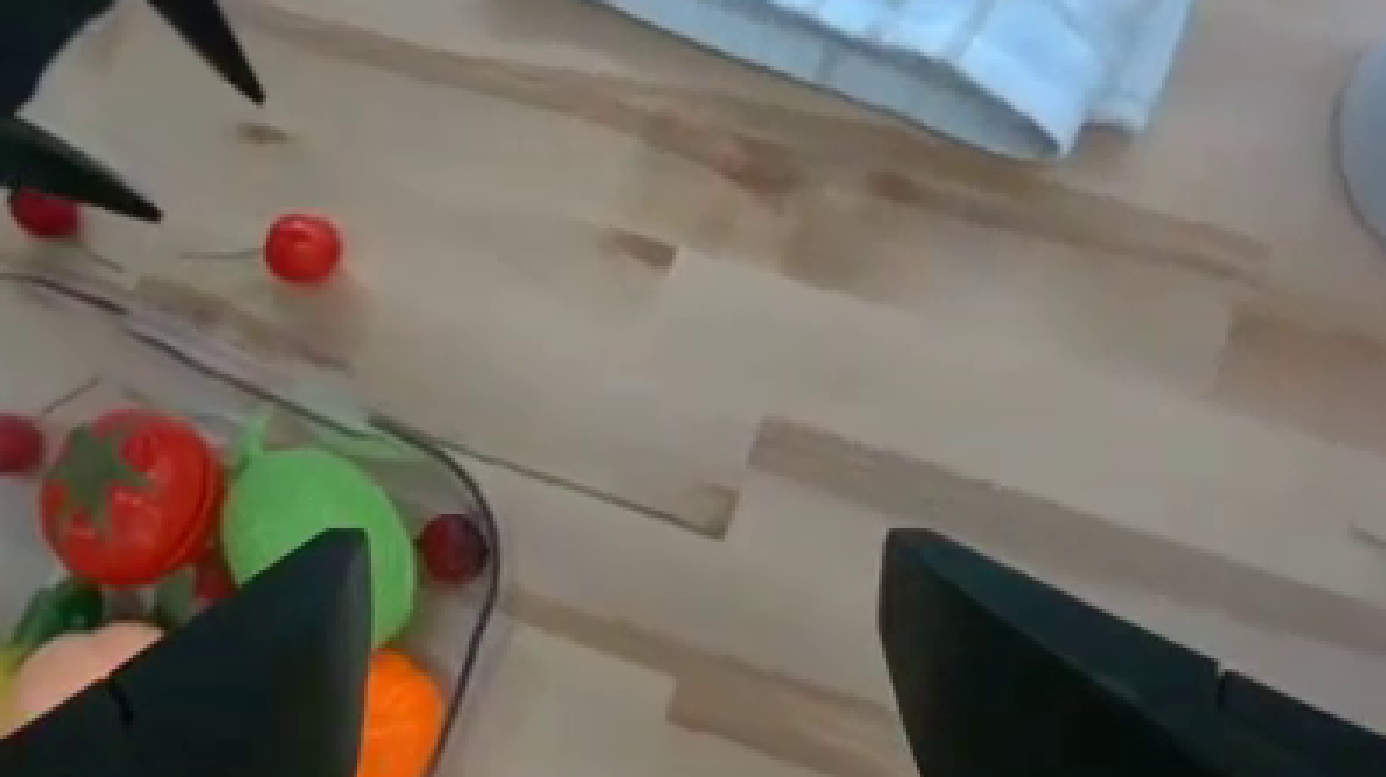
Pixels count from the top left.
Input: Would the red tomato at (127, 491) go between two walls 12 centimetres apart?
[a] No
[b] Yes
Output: b
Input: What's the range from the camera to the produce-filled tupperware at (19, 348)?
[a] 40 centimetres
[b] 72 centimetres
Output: a
